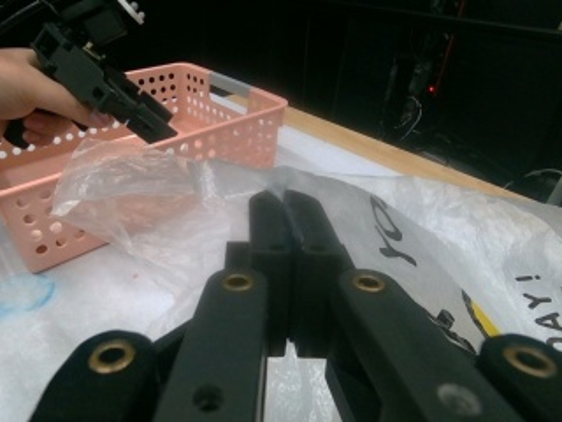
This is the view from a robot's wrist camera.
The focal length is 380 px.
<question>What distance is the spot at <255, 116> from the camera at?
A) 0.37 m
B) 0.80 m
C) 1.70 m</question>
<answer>A</answer>
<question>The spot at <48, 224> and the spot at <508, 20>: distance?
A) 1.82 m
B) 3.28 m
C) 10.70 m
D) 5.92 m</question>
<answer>A</answer>
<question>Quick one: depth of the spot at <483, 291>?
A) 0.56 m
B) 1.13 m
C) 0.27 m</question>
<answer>C</answer>
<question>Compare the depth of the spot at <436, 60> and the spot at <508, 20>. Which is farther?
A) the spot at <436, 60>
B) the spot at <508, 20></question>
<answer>A</answer>
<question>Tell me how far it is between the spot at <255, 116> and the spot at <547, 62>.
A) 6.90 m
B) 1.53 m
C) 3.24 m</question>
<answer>B</answer>
